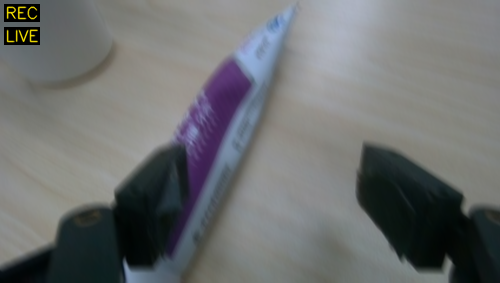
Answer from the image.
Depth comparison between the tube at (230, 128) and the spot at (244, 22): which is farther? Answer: the spot at (244, 22)
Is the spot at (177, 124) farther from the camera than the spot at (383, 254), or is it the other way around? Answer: the spot at (177, 124)
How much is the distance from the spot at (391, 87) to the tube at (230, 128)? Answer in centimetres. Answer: roughly 11.6 centimeters
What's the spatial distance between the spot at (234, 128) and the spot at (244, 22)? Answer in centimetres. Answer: roughly 12.9 centimeters
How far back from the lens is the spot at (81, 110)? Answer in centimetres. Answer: roughly 17.4 centimeters
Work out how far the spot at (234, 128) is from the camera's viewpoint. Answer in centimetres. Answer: roughly 13.5 centimeters
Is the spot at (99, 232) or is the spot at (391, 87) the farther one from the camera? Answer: the spot at (391, 87)
